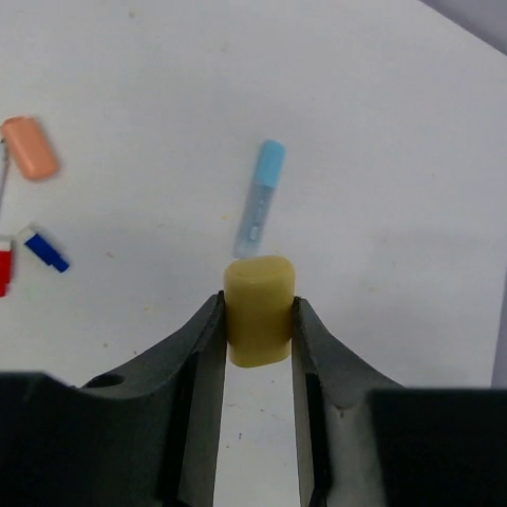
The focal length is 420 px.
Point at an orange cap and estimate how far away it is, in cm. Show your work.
Location: (30, 148)
Edges: (12, 156), (45, 138)
Apparent size = sqrt((45 - 12)^2 + (156 - 138)^2) = 38 px
Physical size: about 2.5 cm
Depth = focal length * physical size / apparent size = 420 * 2.5 / 38 = 27.6 cm
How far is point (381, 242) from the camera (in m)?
0.504
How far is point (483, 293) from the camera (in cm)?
63.2
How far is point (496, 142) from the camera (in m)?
0.612
